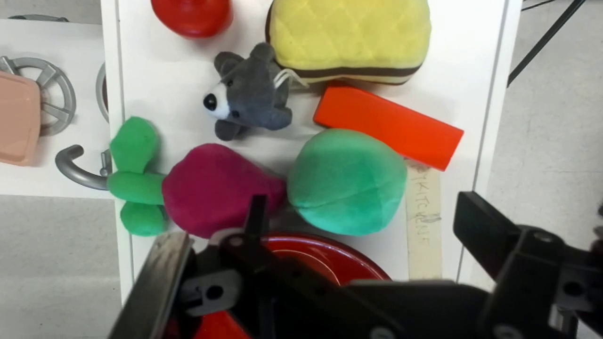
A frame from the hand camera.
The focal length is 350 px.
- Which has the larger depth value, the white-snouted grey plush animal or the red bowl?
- the red bowl
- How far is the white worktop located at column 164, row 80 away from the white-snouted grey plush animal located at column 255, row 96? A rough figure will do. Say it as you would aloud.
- eight centimetres
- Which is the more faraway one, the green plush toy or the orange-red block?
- the orange-red block
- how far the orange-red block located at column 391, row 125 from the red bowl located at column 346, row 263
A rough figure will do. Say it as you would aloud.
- nine centimetres
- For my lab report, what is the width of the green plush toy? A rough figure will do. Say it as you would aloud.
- six centimetres
